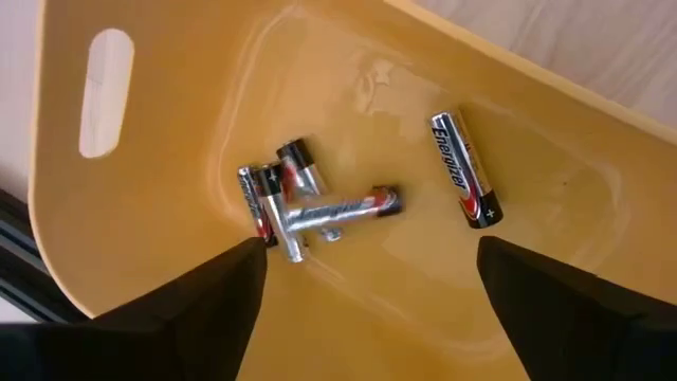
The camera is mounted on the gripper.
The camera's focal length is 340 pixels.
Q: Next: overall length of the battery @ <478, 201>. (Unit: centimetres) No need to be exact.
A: 5
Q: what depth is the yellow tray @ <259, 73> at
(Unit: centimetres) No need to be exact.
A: 16
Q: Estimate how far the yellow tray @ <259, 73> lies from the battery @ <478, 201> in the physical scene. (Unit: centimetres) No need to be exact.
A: 11
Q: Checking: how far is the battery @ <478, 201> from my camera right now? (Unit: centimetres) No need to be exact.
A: 14
